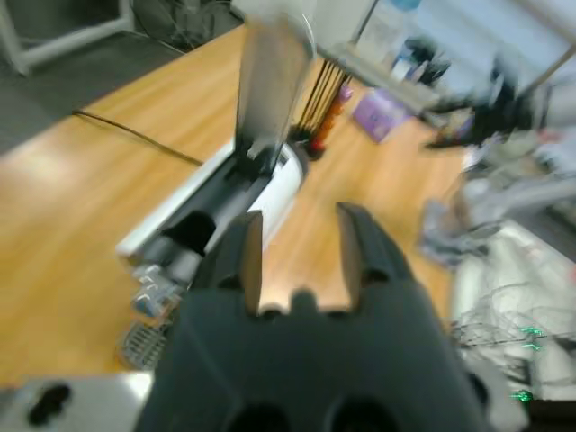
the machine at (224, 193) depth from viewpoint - 25.9 centimeters
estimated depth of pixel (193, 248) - 23.0 centimeters
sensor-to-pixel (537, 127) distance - 37.5 centimeters
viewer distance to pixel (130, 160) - 47.2 centimeters
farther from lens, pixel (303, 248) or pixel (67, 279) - Pixel (303, 248)
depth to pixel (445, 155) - 84.9 centimeters
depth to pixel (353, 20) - 190.9 centimeters
